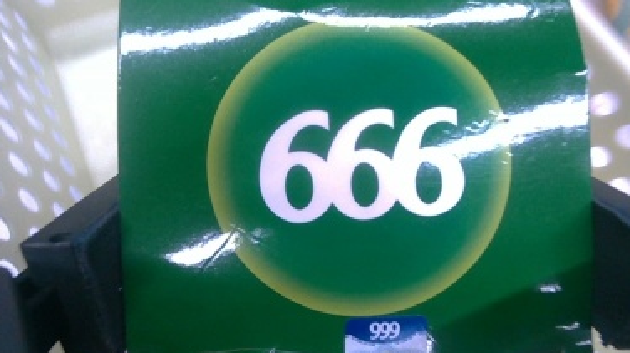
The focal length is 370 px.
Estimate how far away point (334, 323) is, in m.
0.068
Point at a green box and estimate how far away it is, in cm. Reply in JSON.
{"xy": [356, 171], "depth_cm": 6.8}
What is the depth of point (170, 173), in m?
0.066
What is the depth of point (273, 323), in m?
0.067
